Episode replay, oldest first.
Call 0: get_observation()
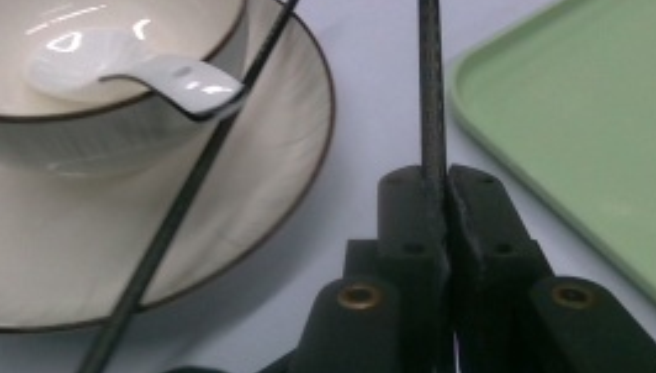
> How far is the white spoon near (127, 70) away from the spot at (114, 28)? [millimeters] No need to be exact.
Looks like 72 mm.
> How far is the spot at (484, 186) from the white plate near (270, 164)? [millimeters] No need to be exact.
~141 mm
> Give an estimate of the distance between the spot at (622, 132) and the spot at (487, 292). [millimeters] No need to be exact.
It's about 222 mm.
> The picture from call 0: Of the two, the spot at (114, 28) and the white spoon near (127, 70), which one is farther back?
I think the spot at (114, 28).
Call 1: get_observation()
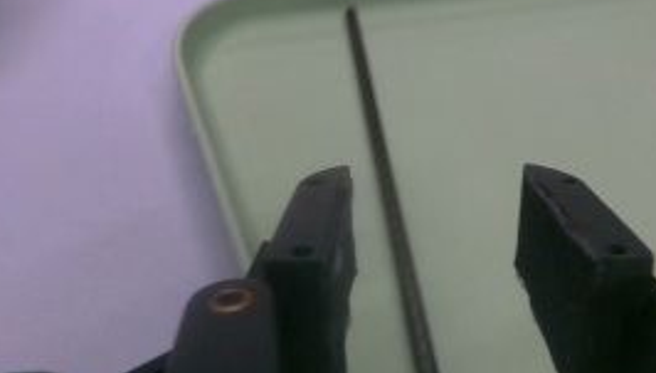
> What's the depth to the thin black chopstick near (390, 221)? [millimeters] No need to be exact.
164 mm, roughly.
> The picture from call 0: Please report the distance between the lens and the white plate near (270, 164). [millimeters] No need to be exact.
227 mm from the camera.
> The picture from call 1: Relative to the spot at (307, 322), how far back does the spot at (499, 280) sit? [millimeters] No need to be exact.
The gap is 81 mm.
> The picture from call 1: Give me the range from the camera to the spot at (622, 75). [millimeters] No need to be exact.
It's roughly 224 mm from the lens.
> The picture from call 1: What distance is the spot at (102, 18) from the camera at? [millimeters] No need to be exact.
Somewhere near 196 mm.
